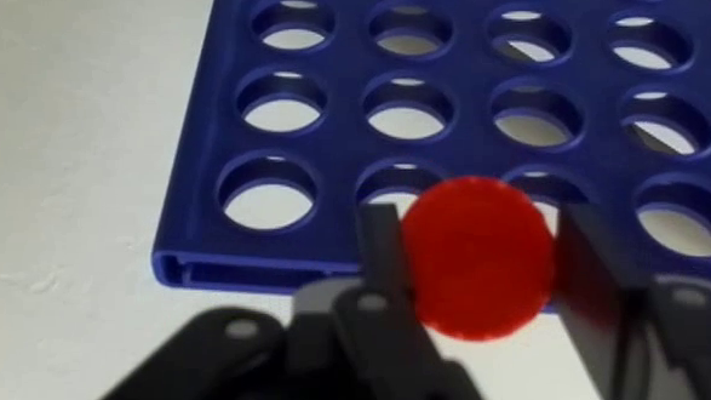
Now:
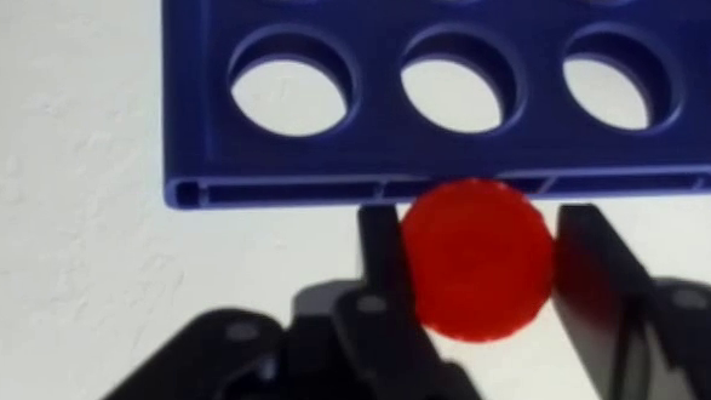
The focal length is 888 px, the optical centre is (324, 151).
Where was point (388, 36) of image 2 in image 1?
[352, 164]
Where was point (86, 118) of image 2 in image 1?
hidden
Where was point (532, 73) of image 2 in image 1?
hidden
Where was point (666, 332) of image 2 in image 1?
on the gripper
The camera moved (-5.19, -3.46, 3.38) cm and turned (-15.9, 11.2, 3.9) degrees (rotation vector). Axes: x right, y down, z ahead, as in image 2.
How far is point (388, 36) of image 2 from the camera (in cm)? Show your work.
Same point in image 1: (352, 164)
Lens distortion: small
Corrected for the turn = (352, 164) rotated by (15.9, -11.2, -3.9) degrees = (166, -86)
Shift in x = 166 - 388 = -222 px
Pixels from centre = 166 - 324 = -158 px
Depth = (focal length · move right - pixels from centre · move ahead) / shift = (888 · (-5.19) - (-158) · 3.38) / (-222) = (-4608.72 - (-534.04)) / (-222) = -4074.68 / (-222) = 18.4 cm
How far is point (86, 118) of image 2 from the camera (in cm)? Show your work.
Same point in image 1: hidden, so can't triangulate
Depth ≈ 28.8 cm
